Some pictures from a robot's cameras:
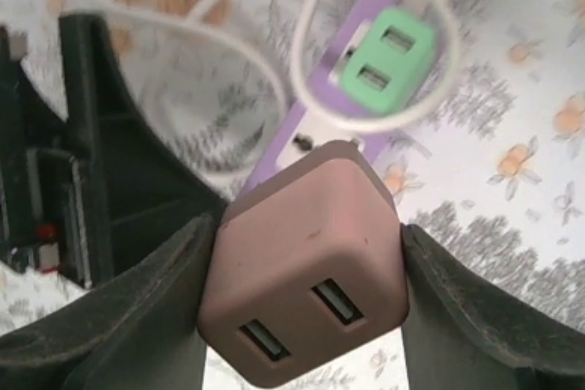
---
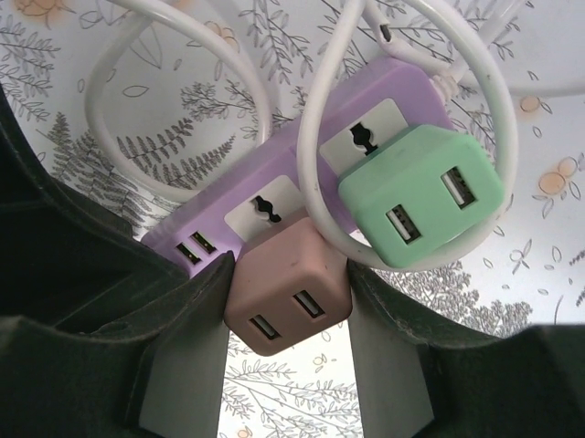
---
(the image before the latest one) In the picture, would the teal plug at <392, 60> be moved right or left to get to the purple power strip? left
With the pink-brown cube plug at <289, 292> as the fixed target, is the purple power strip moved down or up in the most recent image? down
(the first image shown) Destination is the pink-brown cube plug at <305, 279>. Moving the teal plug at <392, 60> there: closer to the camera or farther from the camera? closer
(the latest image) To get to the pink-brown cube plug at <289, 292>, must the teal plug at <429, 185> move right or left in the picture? left
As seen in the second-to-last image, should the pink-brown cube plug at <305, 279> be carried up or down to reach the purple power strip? up
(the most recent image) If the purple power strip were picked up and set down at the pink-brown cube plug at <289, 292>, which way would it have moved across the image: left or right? left
